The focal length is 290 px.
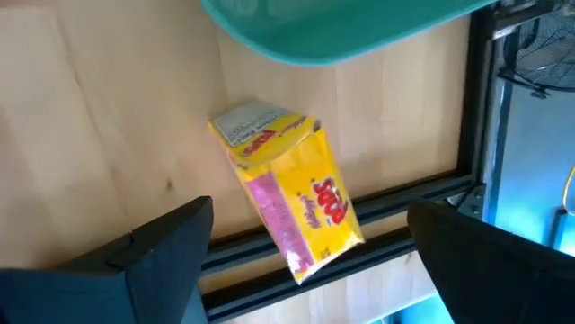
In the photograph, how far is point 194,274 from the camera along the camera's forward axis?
0.299 feet

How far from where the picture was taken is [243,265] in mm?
274

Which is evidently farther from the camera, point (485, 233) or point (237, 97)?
point (237, 97)

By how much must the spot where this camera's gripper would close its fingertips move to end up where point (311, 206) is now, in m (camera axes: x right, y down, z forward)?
(0.000, 0.002, 0.024)

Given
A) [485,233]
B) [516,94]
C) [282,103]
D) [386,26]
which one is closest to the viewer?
[485,233]

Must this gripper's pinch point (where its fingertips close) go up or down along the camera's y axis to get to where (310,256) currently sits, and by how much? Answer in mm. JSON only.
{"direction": "down", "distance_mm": 28}

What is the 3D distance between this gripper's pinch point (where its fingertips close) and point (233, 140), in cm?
6.2

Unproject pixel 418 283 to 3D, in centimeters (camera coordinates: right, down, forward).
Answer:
(16.6, 15.4, 36.7)

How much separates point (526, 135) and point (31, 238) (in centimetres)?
209.6

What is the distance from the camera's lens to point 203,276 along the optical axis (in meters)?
0.246

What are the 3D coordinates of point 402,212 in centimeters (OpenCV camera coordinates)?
(12.7, 5.7, 32.2)

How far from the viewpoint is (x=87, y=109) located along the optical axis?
7.78 inches

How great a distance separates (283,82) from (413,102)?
0.136m

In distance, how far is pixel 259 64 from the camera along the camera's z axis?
0.742 feet

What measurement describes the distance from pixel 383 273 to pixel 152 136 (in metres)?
0.287

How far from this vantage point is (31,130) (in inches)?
7.51

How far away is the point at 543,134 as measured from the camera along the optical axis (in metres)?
1.675

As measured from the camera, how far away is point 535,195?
1829 mm

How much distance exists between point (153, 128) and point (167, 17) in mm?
77

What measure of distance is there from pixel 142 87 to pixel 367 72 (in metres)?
0.183

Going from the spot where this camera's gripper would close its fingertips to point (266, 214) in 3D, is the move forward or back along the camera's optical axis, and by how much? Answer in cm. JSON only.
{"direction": "forward", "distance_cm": 2.1}

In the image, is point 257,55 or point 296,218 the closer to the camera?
point 296,218

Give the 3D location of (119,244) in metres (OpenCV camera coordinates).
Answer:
(-0.040, 0.020, 0.069)

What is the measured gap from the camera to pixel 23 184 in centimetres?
19.8

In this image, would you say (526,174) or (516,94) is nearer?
(516,94)

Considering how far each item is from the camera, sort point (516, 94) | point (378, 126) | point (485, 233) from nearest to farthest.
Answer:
point (485, 233) → point (378, 126) → point (516, 94)

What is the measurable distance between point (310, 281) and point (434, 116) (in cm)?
20.8
